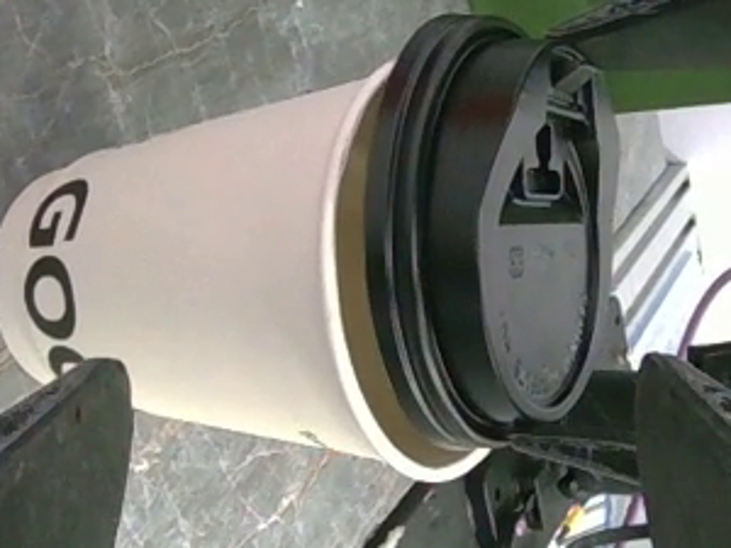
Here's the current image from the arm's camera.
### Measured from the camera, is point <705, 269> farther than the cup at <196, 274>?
Yes.

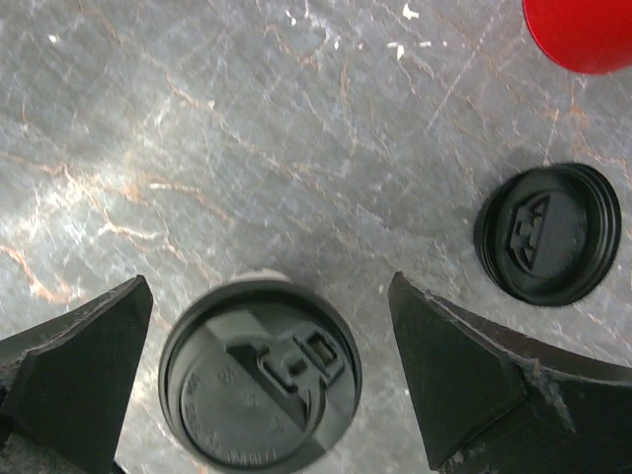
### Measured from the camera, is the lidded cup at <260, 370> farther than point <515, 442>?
Yes.

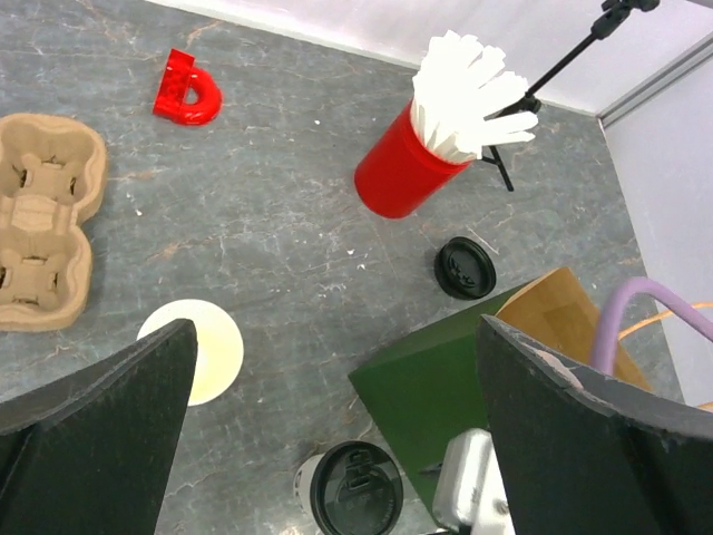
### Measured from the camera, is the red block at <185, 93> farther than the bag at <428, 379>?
Yes.

